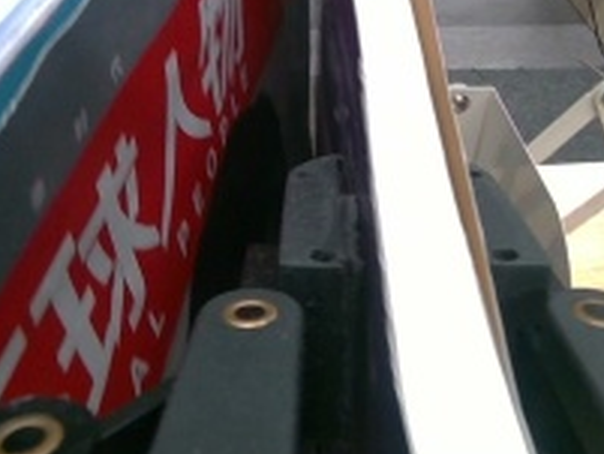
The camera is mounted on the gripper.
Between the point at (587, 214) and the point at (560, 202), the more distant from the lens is the point at (560, 202).
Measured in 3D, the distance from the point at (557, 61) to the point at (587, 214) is 1.452m.
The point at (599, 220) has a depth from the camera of 0.418m.
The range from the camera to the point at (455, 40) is 1.667m.
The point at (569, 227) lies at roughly 0.329m from the camera.
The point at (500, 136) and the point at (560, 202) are 0.208m apart.
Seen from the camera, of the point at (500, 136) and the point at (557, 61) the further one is the point at (557, 61).
